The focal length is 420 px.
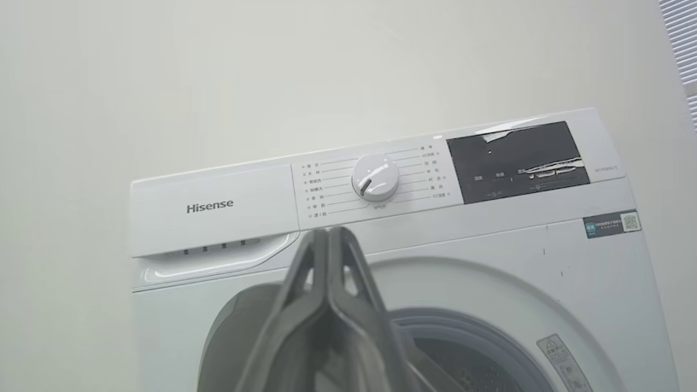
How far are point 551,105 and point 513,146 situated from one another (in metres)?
0.683

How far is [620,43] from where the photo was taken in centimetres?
113.5

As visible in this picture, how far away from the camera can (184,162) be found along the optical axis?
3.515 ft

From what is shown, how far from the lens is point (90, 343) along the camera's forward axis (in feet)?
3.372

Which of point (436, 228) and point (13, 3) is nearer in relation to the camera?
point (436, 228)

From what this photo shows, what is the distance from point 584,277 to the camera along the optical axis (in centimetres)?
47.4

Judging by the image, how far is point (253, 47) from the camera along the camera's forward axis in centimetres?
112.6

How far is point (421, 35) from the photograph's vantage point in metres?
1.132

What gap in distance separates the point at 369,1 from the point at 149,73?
61.6 centimetres

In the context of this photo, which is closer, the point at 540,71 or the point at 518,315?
the point at 518,315

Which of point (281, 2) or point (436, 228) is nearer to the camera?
point (436, 228)

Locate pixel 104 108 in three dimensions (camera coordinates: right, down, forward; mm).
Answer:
(-644, -232, 1105)

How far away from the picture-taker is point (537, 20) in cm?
114.1

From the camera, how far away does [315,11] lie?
113.9 cm

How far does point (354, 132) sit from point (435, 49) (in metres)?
0.314

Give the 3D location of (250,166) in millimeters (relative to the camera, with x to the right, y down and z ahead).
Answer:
(-120, -36, 513)

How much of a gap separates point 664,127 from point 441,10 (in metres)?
0.672

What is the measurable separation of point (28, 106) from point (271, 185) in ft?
3.280

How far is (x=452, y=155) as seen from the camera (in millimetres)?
516

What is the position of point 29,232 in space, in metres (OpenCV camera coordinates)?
(-0.825, 0.095, 1.063)

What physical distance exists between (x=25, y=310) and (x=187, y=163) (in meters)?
0.559
